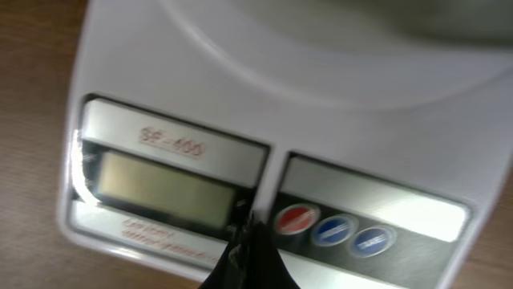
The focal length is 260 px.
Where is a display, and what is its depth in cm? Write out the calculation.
Location: (150, 185)
Edges: (101, 170), (230, 209)
Span in the image = sqrt((230 - 101)^2 + (209 - 170)^2) = 135 px
Real span ≈ 5.1 cm
Distance = focal length * real span / span in the image = 260 * 5.1 / 135 = 9.8 cm
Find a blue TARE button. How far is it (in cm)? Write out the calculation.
Location: (335, 228)
Edges: (312, 237), (357, 222)
Span in the image = sqrt((357 - 312)^2 + (237 - 222)^2) = 47 px
Real span ≈ 1.7 cm
Distance = focal length * real span / span in the image = 260 * 1.7 / 47 = 9.4 cm
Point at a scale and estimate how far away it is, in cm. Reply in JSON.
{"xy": [260, 105], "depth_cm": 8.8}
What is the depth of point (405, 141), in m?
0.088
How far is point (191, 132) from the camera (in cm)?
9.2
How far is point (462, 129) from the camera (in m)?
0.086
